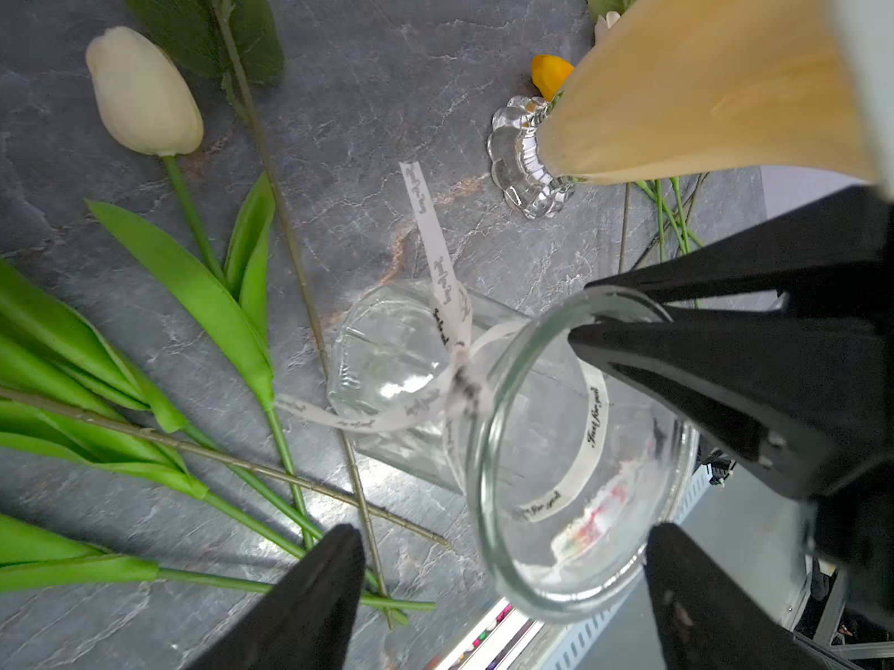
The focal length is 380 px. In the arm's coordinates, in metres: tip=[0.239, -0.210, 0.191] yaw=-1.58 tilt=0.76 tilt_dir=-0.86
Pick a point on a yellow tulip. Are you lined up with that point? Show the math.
Yellow tulip: at (551, 68)
Spot straight below the gripper: (497, 542)
Error right in the picture ≈ 0.154 m
Error up in the picture ≈ 0.246 m
Picture right, in the arm's axes = (cos(yaw), sin(yaw)) = (cos(-1.58), sin(-1.58)) = (-0.009, -1.000)
Picture up, in the arm's axes = (-sin(yaw), cos(yaw)) = (1.000, -0.009)
Move = error right × picture right + error up × picture up = 0.154 × (-0.009, -1.000) + 0.246 × (1.000, -0.009) = (0.245, -0.156) m
Goal = tip + move = (0.239, -0.210) + (0.245, -0.156) = (0.484, -0.366) m
Length of the move = √(0.245² + (-0.156)²) = 0.290 m
Lined up (within 0.02 m)? 0.290 ≥ 0.02, so no
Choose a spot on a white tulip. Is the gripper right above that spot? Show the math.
White tulip: at (149, 113)
Spot straight below the gripper: (497, 542)
Error right in the picture ≈ -0.082 m
Error up in the picture ≈ 0.139 m
Picture right, in the arm's axes = (cos(yaw), sin(yaw)) = (cos(-1.58), sin(-1.58)) = (-0.009, -1.000)
Picture up, in the arm's axes = (-sin(yaw), cos(yaw)) = (1.000, -0.009)
Move = error right × picture right + error up × picture up = -0.082 × (-0.009, -1.000) + 0.139 × (1.000, -0.009) = (0.140, 0.081) m
Goal = tip + move = (0.239, -0.210) + (0.140, 0.081) = (0.379, -0.129) m
Length of the move = √(0.140² + 0.081²) = 0.162 m
Lined up (within 0.02 m)? 0.162 ≥ 0.02, so no
